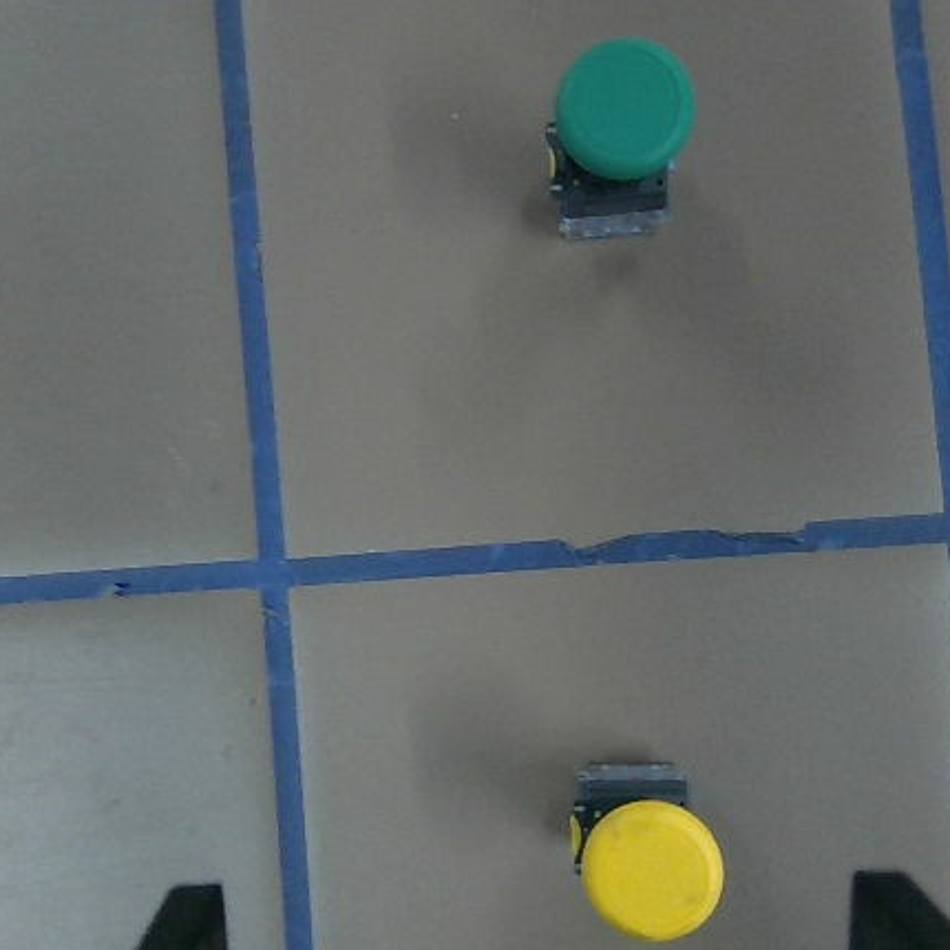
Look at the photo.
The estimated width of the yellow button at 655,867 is 4 cm.
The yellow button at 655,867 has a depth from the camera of 28 cm.
